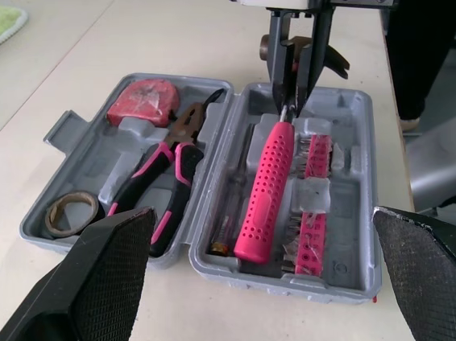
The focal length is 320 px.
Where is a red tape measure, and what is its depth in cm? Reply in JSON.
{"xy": [143, 100], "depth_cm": 30.2}
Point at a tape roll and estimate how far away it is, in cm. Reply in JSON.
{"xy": [71, 212], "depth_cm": 24.6}
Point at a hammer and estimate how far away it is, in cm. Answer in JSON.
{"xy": [267, 189], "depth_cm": 21.8}
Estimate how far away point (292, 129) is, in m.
0.238
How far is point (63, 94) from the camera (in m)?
0.353
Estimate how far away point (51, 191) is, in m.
0.247
